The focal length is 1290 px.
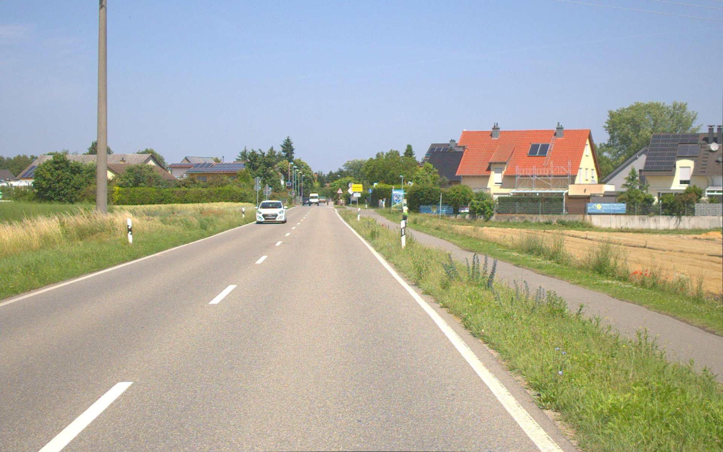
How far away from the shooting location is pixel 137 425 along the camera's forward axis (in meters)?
8.72

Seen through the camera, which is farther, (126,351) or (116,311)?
(116,311)

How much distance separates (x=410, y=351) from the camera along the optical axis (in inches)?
520

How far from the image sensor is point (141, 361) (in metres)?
12.0

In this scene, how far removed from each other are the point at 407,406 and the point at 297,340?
4381 millimetres

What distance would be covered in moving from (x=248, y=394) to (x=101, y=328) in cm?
541

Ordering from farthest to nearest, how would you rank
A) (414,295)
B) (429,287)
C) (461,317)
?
(429,287) → (414,295) → (461,317)

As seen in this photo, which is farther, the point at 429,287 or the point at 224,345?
the point at 429,287

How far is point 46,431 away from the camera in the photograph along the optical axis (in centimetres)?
838

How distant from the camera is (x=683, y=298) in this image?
26741 millimetres

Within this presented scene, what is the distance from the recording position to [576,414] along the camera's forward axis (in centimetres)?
926

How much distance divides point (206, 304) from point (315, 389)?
7.80 metres

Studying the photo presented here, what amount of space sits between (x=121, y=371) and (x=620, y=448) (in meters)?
4.99

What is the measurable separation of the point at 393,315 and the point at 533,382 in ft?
20.5

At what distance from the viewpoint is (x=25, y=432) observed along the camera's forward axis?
8.41 m

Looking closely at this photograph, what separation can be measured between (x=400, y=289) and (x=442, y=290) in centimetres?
142

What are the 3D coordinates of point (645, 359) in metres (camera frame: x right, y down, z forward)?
(2.86, 1.37, 12.90)

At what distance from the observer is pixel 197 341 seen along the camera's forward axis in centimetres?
1362

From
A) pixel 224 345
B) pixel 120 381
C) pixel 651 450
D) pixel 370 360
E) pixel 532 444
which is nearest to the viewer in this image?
pixel 651 450

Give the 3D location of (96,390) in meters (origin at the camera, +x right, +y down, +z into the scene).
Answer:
(-2.08, 1.33, 10.21)

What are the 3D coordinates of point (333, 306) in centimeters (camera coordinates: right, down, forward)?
(-36, 120, 1846)

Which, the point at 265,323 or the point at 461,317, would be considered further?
the point at 461,317

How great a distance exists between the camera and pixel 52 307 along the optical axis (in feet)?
58.9
